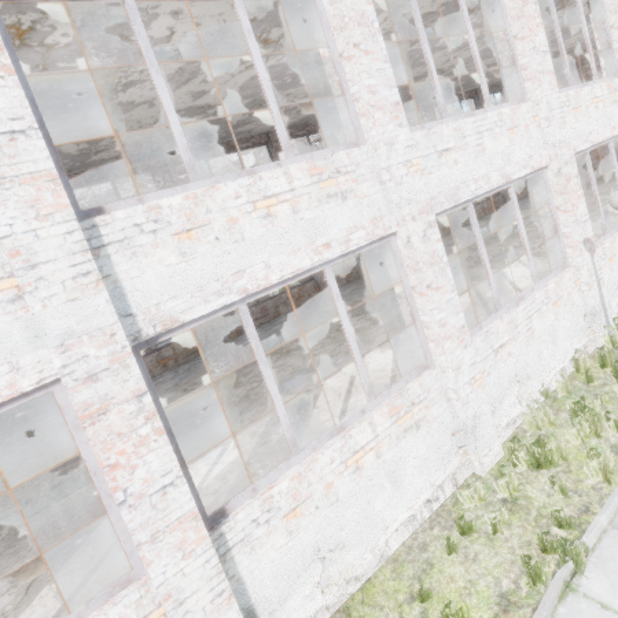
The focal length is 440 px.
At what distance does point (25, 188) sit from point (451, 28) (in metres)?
10.6

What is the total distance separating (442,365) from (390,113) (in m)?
3.84

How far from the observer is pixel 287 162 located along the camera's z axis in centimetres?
547

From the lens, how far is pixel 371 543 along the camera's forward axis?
6182 mm

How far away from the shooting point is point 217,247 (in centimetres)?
493

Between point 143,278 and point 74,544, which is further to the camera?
point 74,544

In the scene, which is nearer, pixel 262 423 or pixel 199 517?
pixel 199 517

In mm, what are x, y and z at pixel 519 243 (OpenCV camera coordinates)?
(7489, -2355, 15021)

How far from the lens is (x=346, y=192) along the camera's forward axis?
5.81m

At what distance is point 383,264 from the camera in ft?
64.1

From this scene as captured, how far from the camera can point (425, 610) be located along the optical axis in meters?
5.46

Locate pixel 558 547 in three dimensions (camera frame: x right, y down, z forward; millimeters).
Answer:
(2942, 2767, 5331)

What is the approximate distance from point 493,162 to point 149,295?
6.20 meters

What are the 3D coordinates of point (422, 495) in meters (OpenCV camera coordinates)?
(1.67, 2.68, 6.66)

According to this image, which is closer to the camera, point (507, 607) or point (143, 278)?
point (143, 278)

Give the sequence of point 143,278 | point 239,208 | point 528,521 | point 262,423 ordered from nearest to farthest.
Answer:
point 143,278 < point 239,208 < point 528,521 < point 262,423

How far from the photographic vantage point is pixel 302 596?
222 inches

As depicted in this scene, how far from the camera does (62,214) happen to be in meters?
3.98

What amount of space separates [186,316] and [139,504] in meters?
1.80

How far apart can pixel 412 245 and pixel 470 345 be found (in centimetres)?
193

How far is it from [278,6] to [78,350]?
5.77 meters

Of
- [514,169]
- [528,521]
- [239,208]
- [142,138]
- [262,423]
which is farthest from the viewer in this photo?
[142,138]

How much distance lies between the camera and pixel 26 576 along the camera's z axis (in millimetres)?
6854
